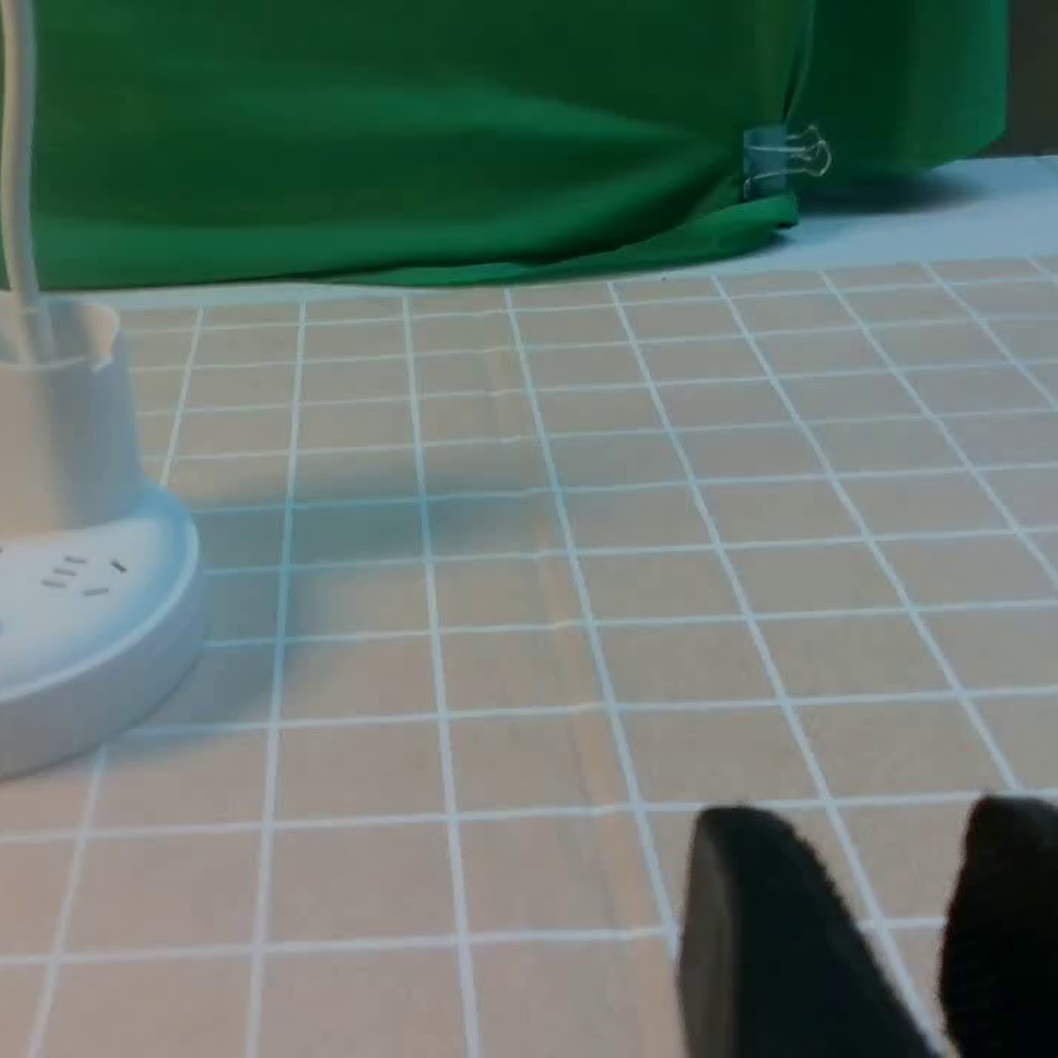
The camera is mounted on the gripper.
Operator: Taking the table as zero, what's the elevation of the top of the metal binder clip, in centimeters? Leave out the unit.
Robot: 5.0
